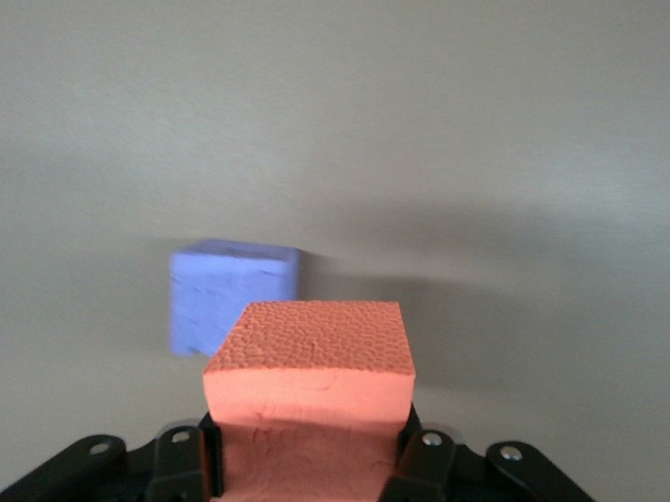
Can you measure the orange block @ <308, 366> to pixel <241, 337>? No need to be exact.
0.03 meters

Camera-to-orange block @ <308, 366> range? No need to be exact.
0.12 meters

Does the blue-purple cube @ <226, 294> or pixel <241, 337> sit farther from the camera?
The blue-purple cube @ <226, 294>

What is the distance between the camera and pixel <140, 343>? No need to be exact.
0.30 meters

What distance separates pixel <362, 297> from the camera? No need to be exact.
0.29 meters

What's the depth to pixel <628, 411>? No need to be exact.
0.29 meters

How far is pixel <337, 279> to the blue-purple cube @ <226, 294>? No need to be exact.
0.08 meters

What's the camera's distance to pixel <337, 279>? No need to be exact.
0.29 meters

